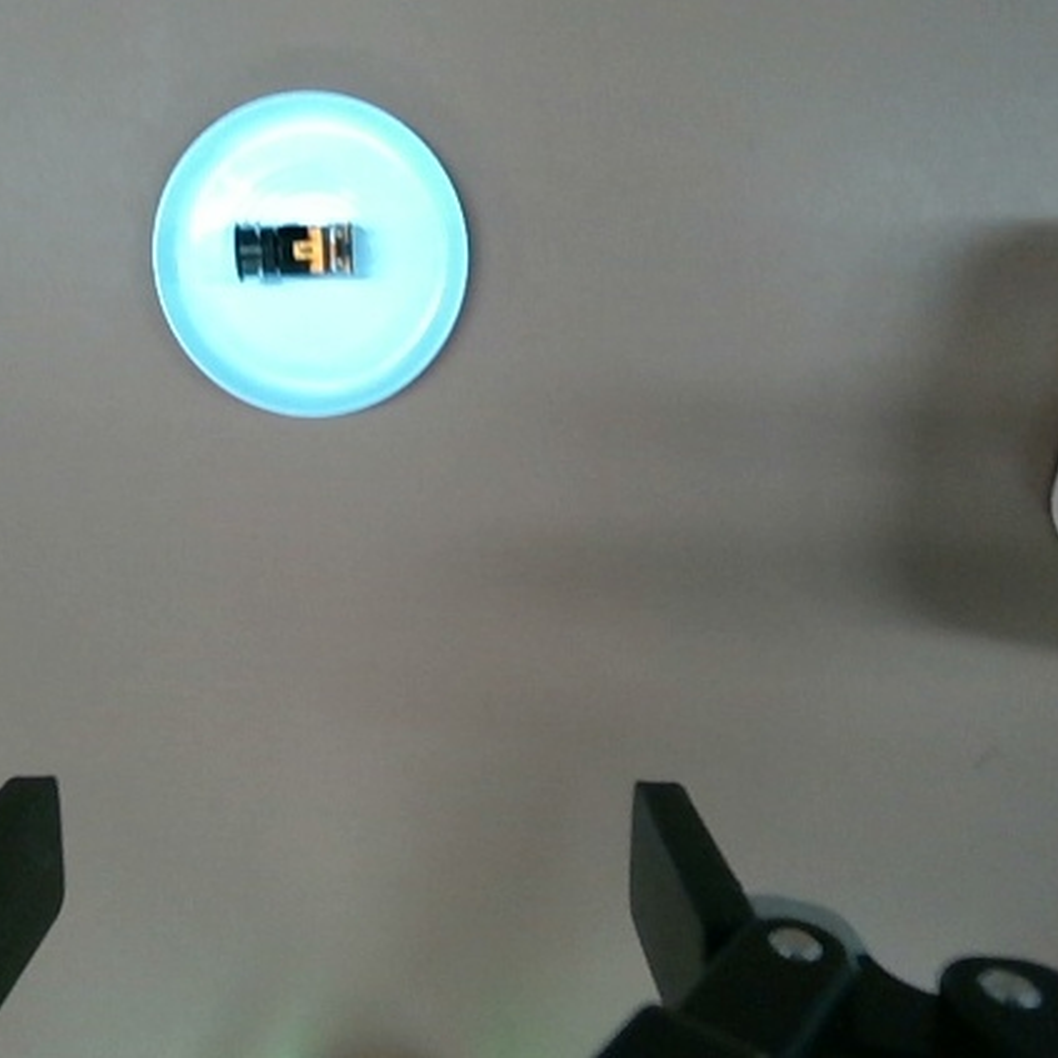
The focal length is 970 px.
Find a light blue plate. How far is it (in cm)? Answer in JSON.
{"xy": [303, 346], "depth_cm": 58.6}
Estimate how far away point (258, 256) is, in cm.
55.3
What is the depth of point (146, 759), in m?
0.650
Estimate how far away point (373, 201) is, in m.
0.566
